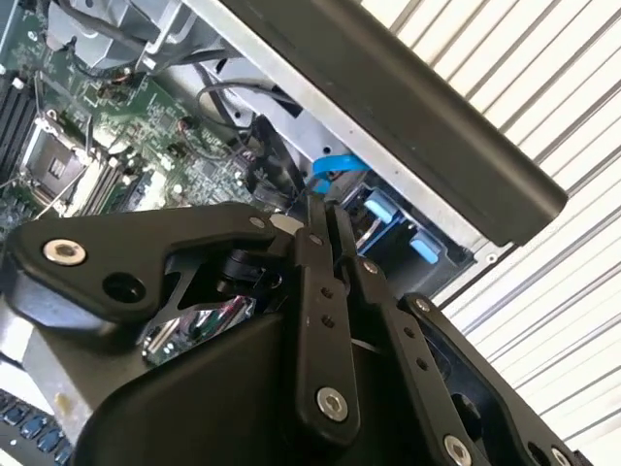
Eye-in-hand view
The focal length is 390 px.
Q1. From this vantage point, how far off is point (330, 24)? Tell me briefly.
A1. The picture puts point (330, 24) at a depth of 16.7 centimeters.

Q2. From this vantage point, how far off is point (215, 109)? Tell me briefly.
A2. The picture puts point (215, 109) at a depth of 36.0 centimeters.

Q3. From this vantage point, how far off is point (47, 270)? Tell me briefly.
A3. The picture puts point (47, 270) at a depth of 6.4 centimeters.

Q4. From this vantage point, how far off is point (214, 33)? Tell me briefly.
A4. The picture puts point (214, 33) at a depth of 23.9 centimeters.

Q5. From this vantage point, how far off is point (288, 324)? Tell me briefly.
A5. The picture puts point (288, 324) at a depth of 8.6 centimeters.

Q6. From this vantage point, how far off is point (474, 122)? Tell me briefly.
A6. The picture puts point (474, 122) at a depth of 16.9 centimeters.

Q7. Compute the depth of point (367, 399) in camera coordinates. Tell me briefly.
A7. Along the camera's viewing axis, point (367, 399) is 7.8 centimeters out.

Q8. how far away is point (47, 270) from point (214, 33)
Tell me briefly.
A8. The estimated distance from point (47, 270) to point (214, 33) is 21.9 centimeters.

